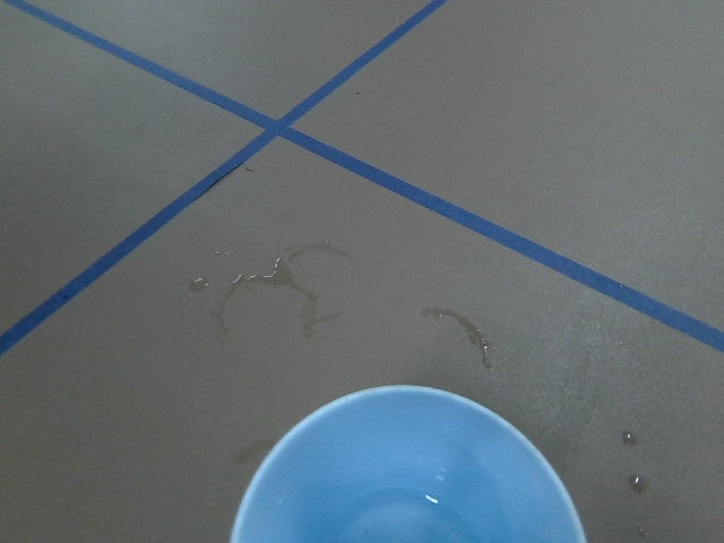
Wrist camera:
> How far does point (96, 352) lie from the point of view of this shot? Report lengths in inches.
9.5 inches
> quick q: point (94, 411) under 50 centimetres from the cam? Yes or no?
Yes
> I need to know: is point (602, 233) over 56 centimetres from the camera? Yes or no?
No
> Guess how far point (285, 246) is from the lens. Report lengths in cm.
27.3 centimetres
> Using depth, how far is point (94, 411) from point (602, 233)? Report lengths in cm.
25.5 centimetres
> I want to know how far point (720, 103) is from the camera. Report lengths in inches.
12.8 inches
